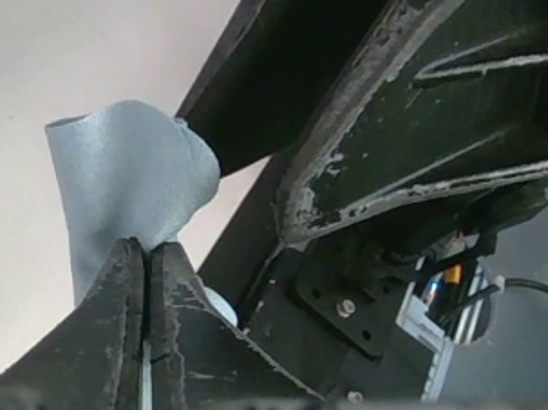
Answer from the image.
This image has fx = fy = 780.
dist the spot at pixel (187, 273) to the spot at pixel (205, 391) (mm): 45
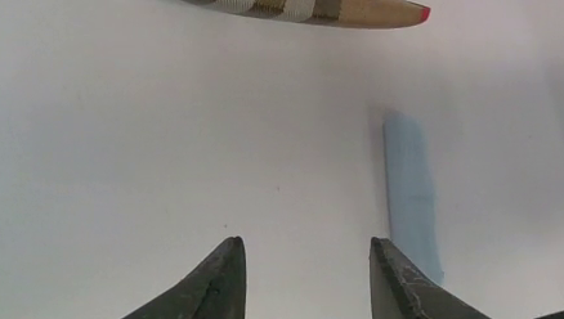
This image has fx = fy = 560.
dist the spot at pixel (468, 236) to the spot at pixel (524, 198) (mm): 74
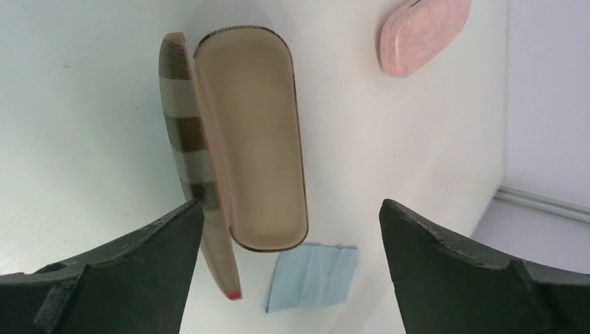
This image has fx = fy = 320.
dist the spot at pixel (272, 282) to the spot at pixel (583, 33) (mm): 582
